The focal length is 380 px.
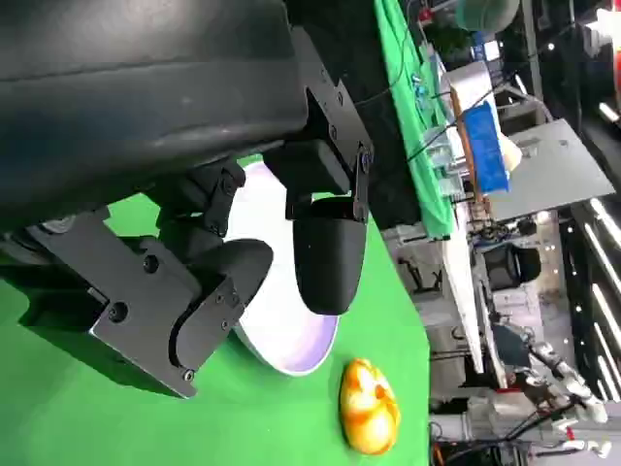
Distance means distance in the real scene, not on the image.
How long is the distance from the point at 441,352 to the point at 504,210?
1595 millimetres

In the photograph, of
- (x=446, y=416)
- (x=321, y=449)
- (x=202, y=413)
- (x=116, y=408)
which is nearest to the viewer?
(x=116, y=408)

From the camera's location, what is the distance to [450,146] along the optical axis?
93.6 centimetres

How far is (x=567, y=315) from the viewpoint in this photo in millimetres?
3789

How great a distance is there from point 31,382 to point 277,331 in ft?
0.667

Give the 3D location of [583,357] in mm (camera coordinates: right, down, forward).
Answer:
(2658, 1229, 3749)

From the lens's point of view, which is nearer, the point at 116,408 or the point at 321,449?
the point at 116,408

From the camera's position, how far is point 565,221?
384.0 centimetres

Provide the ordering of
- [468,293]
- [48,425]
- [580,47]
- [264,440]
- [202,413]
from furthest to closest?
[580,47] > [468,293] > [264,440] > [202,413] > [48,425]

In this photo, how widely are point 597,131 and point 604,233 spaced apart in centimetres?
159.9

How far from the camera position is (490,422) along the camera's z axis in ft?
6.795

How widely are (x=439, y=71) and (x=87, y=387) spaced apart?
1717mm

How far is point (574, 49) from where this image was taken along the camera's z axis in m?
4.491

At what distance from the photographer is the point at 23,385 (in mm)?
166

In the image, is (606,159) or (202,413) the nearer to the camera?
(202,413)

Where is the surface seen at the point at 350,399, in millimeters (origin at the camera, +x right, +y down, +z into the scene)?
(39, 184, 422)

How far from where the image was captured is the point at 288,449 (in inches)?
12.85

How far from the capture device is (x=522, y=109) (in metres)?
4.604

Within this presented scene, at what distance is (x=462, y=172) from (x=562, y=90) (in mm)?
4684

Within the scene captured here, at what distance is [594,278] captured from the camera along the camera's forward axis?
3.670m

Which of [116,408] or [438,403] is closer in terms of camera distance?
[116,408]

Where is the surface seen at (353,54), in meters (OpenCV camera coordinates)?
(0.080, -0.380, 0.803)

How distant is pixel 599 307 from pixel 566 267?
46.4cm
